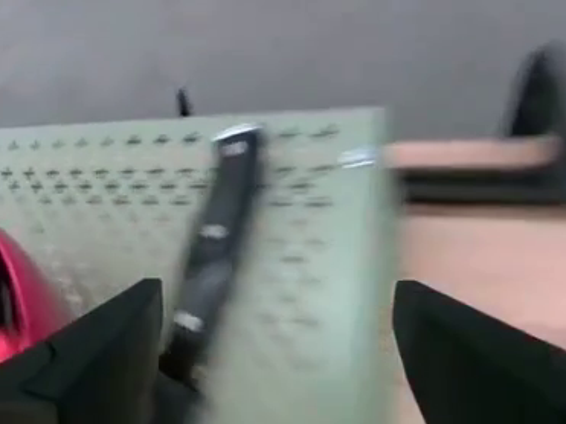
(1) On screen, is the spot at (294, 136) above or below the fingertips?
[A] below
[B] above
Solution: [B]
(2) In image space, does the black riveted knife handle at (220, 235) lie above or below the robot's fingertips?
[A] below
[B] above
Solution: [B]
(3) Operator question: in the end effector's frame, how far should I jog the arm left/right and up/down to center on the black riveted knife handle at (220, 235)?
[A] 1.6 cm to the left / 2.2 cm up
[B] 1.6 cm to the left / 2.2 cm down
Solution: [B]
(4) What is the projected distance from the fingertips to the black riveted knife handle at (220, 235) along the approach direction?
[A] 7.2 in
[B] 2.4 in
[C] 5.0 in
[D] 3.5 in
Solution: [D]
